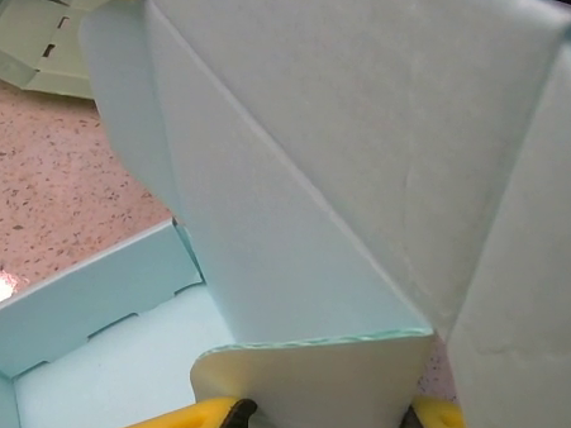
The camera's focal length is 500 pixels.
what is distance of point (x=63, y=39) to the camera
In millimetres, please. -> 416 millimetres
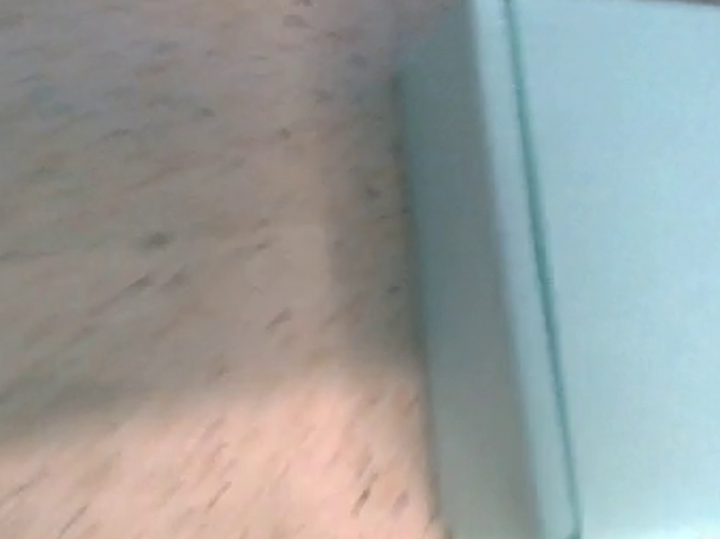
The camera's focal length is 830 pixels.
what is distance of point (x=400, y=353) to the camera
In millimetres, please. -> 177 millimetres
